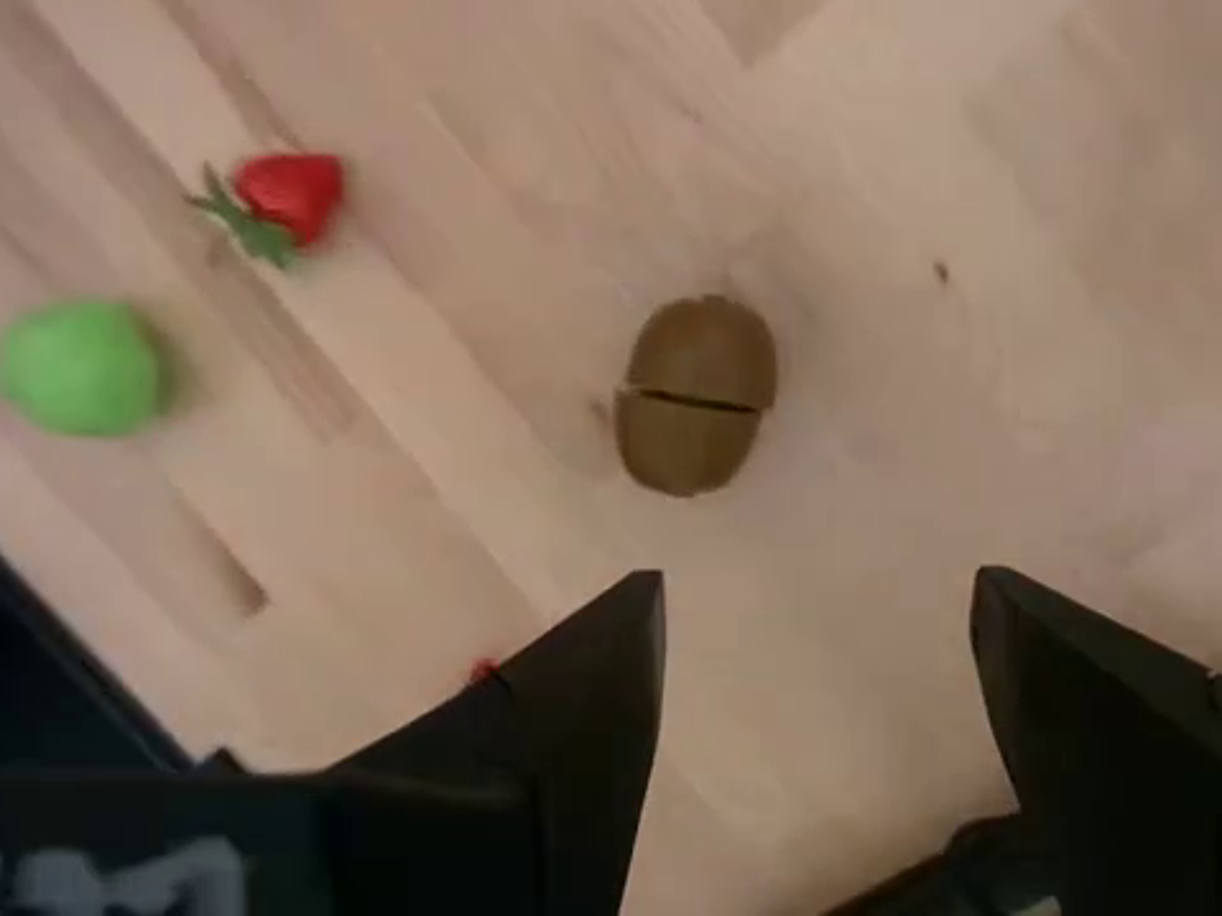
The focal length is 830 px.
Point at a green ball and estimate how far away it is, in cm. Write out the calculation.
Pixel: (80, 366)
Edge pixels: (80, 299), (80, 435)
Size in the image = 435 − 299 = 136 px
Physical size ≈ 4.9 cm
Depth = focal length × physical size ÷ size in the image = 830 × 4.9 ÷ 136 = 29.9 cm
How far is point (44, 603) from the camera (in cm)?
35.9
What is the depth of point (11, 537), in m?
0.351
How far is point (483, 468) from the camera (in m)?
0.316
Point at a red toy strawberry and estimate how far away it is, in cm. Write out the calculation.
Pixel: (289, 184)
Edge pixels: (235, 234), (308, 153)
Size in the image = √((308 − 235)² + (234 − 153)²) = 109 px
Physical size ≈ 3.7 cm
Depth = focal length × physical size ÷ size in the image = 830 × 3.7 ÷ 109 = 28.2 cm
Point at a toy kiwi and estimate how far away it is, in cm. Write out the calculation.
Pixel: (702, 371)
Edge pixels: (654, 489), (734, 302)
Size in the image = √((734 − 654)² + (489 − 302)²) = 203 px
Physical size ≈ 6.5 cm
Depth = focal length × physical size ÷ size in the image = 830 × 6.5 ÷ 203 = 26.6 cm
